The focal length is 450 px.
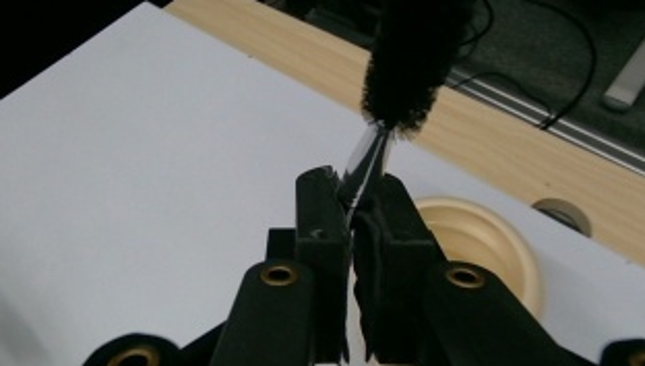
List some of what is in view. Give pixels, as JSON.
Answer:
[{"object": "slim brush", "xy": [406, 32]}]

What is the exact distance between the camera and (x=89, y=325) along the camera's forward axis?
35.0 centimetres

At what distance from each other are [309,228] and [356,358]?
26.1cm

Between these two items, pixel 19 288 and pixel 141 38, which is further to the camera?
pixel 141 38

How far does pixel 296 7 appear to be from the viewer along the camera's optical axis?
4.996 feet

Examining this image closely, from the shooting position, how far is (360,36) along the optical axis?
1490 mm

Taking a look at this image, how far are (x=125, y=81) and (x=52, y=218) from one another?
17.8 centimetres

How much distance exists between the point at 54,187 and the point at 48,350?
0.533 feet

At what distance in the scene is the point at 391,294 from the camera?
79 mm

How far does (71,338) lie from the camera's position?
0.346 metres

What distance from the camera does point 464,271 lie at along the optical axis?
0.248ft

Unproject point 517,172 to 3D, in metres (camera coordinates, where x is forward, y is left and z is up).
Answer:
(0.412, -0.175, 0.010)

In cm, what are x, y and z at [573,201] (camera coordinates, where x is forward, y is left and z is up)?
(39.3, -21.3, -1.5)

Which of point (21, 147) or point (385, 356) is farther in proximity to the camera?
point (21, 147)

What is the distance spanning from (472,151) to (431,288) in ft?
1.245

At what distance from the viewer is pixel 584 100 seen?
1.296m

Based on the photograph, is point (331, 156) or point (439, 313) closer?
point (439, 313)

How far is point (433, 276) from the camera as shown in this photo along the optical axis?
2.92 inches
